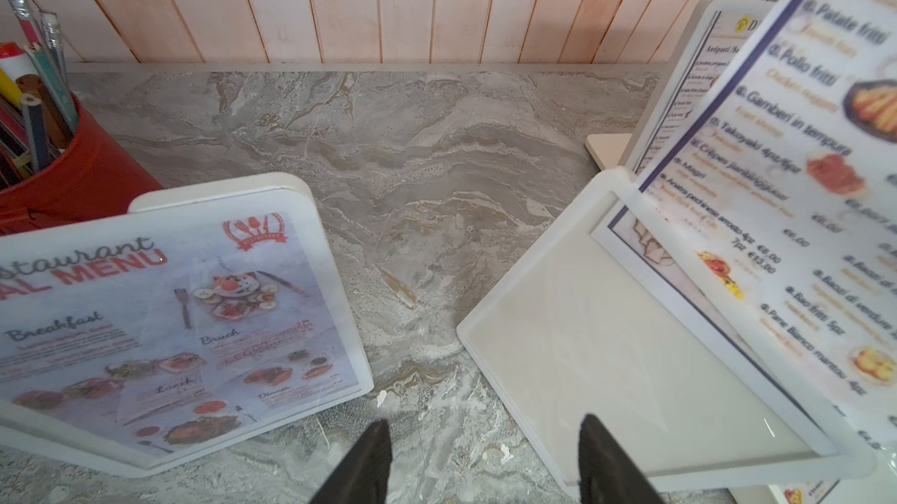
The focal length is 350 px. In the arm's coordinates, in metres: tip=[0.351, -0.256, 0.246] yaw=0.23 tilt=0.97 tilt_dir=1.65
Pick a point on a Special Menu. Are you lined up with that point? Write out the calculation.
Special Menu: at (283, 188)
Where the gripper would land if lowered straight down: (426, 431)
Offset right in the picture ≈ -0.075 m
Offset up in the picture ≈ 0.078 m
Picture right, in the arm's axes = (cos(yaw), sin(yaw)) = (cos(0.23), sin(0.23)) = (0.974, 0.228)
Picture up, in the arm's axes = (-sin(yaw), cos(yaw)) = (-0.228, 0.974)
Move = offset right × picture right + offset up × picture up = -0.075 × (0.974, 0.228) + 0.078 × (-0.228, 0.974) = (-0.091, 0.059) m
Target = tip + move = (0.351, -0.256) + (-0.091, 0.059) = (0.260, -0.197) m
Length of the move = √((-0.091)² + 0.059²) = 0.108 m
Lined up (within 0.02 m)? 0.108 ≥ 0.02, so no
